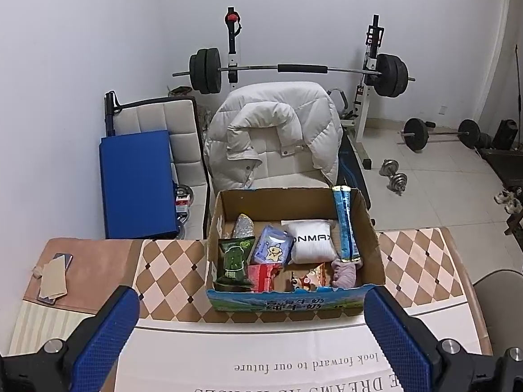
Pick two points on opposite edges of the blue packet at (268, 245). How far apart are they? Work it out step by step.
Real size: about 7.7 cm
Edge pixels: (256, 243), (290, 250)
Size in the image = sqrt((290 - 256)^2 + (250 - 243)^2) = 35 px
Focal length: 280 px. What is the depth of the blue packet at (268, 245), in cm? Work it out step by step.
Distance = focal length * real size / size in the image = 280 * 7.7 / 35 = 61.6 cm
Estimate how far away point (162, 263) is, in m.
0.634
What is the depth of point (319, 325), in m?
0.517
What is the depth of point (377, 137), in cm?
225.9
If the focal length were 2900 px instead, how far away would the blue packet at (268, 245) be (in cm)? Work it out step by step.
Distance = focal length * real size / size in the image = 2900 * 7.7 / 35 = 638.0 cm
